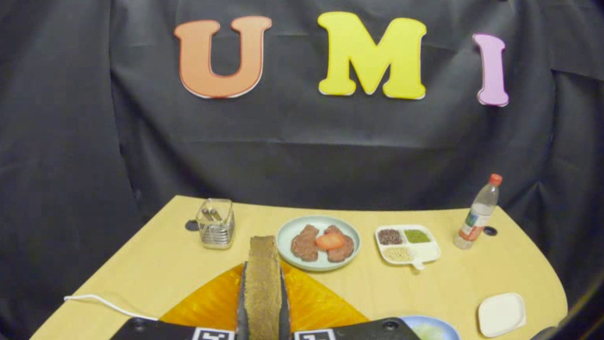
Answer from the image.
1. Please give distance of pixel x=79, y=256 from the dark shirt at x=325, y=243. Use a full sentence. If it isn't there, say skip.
skip
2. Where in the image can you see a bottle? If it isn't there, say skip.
x=478, y=213
